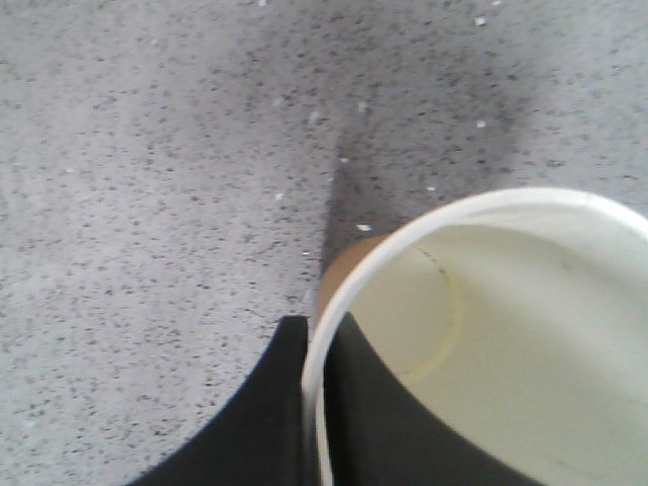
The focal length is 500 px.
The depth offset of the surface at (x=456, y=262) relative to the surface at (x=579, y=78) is -4.1 centimetres.
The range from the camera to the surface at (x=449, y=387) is 17.3 centimetres.
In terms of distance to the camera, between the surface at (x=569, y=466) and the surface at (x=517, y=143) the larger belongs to the surface at (x=517, y=143).
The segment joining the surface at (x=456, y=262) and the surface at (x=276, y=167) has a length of 9.1 centimetres.
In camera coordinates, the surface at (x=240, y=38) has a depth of 22.7 centimetres.
